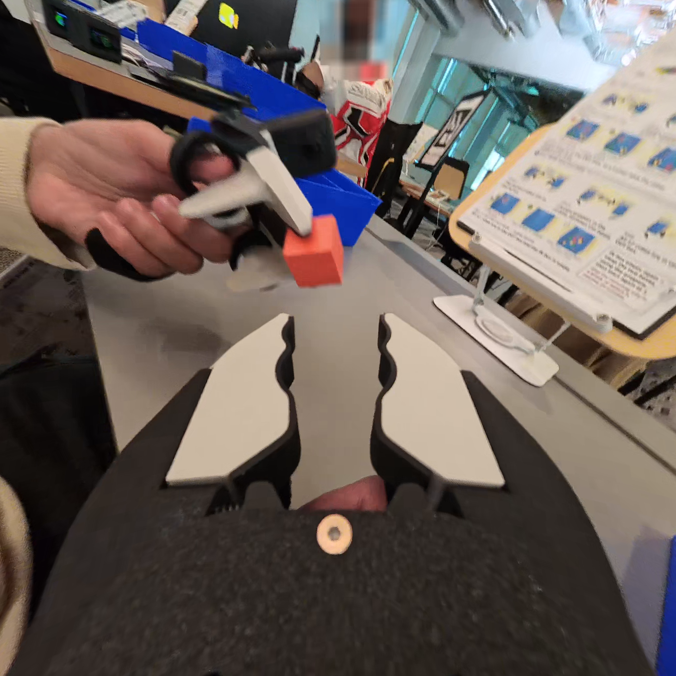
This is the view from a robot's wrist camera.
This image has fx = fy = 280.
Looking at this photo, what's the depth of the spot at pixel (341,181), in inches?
About 24.0 inches.
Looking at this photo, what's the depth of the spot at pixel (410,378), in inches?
About 3.5 inches.
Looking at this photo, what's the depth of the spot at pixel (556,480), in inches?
About 2.4 inches.
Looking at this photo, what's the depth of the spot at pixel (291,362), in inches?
About 4.1 inches.
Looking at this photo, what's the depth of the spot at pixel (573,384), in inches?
About 19.7 inches.
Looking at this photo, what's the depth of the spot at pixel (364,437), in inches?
About 9.5 inches.
